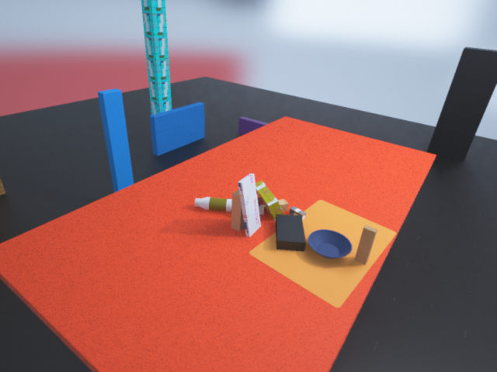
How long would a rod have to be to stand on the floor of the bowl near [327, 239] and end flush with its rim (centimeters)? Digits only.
3
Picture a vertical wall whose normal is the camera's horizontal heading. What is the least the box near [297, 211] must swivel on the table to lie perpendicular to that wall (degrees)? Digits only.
48
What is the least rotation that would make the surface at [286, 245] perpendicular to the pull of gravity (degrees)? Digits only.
88
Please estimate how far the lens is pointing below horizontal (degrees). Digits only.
30
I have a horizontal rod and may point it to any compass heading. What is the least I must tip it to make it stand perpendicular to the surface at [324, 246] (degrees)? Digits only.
88
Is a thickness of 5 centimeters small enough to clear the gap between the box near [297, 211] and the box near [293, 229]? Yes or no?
no
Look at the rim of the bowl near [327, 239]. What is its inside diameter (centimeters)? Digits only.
12
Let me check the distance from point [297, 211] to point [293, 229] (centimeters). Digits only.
12
